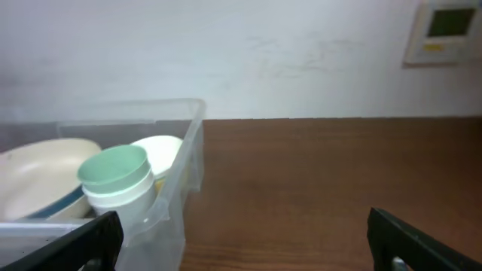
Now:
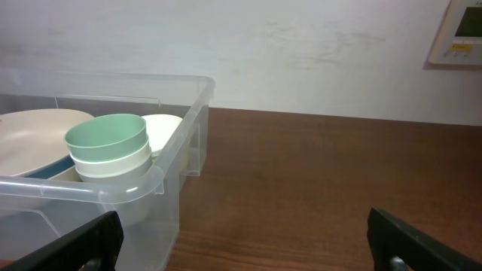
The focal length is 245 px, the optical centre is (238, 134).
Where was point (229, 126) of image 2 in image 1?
[224, 138]
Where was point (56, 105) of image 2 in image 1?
[59, 133]
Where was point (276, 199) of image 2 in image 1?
[272, 207]
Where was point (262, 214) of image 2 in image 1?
[259, 222]
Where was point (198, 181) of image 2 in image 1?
[199, 195]
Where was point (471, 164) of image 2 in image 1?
[449, 155]
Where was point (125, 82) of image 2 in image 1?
[123, 109]
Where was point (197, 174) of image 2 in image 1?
[197, 189]
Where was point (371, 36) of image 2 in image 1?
[350, 42]
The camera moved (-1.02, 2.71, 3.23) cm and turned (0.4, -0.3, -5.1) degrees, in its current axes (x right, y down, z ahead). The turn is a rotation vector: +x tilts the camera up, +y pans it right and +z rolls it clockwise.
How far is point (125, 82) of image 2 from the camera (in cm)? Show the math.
Same point in image 1: (123, 109)
Lens distortion: small
With the camera's turn undone = (123, 109) rotated by (-0.4, 0.3, 5.1) degrees = (127, 101)
Shift in y = 101 − 82 = 19 px
Pixels from centre = 101 − 134 = -33 px
Depth = (focal length × move down − pixels from centre × move ahead) / shift = (245 × 2.71 − (-33) × 3.23) / 19 = (663.95 − (-106.59)) / 19 = 770.54 / 19 = 40.6 cm
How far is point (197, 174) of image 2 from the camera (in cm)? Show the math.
Same point in image 1: (197, 189)
Lens distortion: small
With the camera's turn undone = (197, 189) rotated by (-0.4, 0.3, 5.1) degrees = (193, 187)
Shift in y = 187 − 174 = 13 px
Pixels from centre = 187 − 134 = 53 px
Depth = (focal length × move down − pixels from centre × move ahead) / shift = (245 × 2.71 − 53 × 3.23) / 13 = (663.95 − 171.19) / 13 = 492.76 / 13 = 37.9 cm
